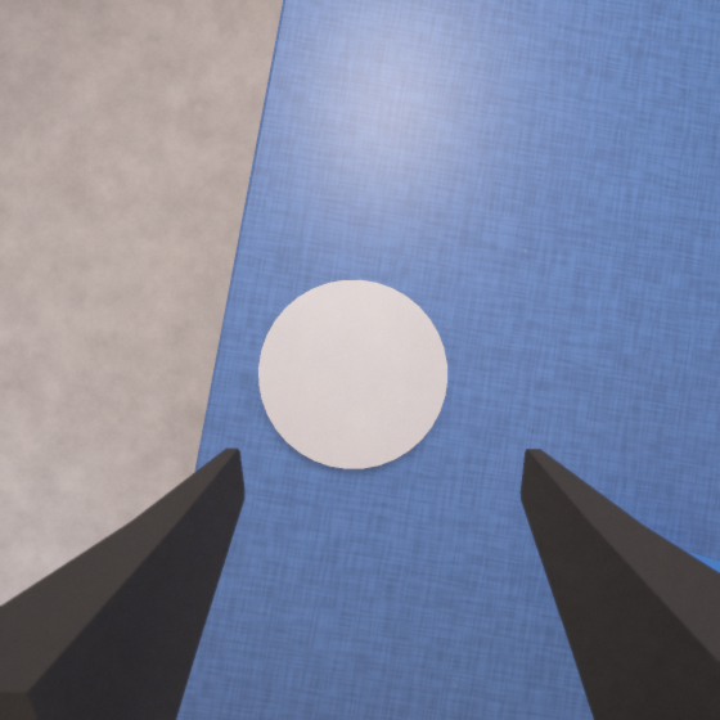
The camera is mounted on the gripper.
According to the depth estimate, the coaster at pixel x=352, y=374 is 10 inches from the camera.
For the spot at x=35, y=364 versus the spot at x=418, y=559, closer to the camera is the spot at x=418, y=559.
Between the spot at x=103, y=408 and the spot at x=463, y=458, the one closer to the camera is the spot at x=463, y=458.
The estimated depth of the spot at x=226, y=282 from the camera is 36 inches.
